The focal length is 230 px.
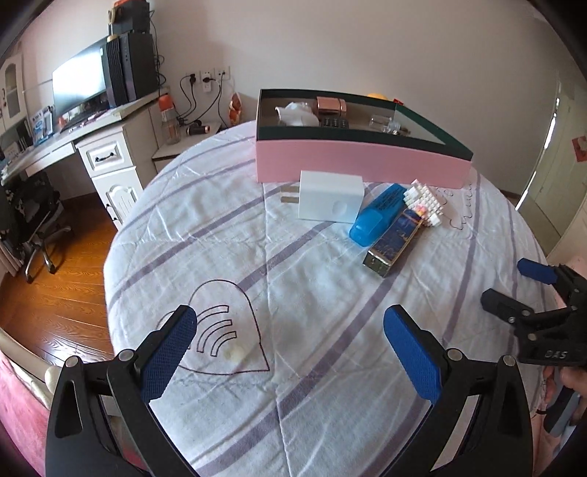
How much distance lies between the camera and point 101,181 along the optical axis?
0.754 meters

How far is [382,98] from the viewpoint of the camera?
0.958 m

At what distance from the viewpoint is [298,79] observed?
1021mm

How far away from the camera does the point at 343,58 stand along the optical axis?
931 millimetres

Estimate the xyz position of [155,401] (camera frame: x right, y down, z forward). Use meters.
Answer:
(-0.072, 0.086, 0.083)

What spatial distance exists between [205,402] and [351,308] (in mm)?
99

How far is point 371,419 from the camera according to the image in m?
0.081

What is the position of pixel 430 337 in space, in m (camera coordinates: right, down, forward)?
(0.058, 0.039, 0.073)

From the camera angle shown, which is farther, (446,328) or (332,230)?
(332,230)

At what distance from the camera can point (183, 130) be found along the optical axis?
105.9cm

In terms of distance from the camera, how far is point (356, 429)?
7.8 centimetres

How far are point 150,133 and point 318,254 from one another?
1094 millimetres

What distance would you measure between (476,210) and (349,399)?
0.877 feet

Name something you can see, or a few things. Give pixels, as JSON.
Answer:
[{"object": "door", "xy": [558, 154]}]

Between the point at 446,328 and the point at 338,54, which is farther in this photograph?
the point at 338,54

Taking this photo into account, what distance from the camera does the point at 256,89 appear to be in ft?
3.426

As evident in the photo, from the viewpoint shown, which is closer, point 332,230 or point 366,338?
point 366,338

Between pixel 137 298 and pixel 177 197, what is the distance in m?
0.108
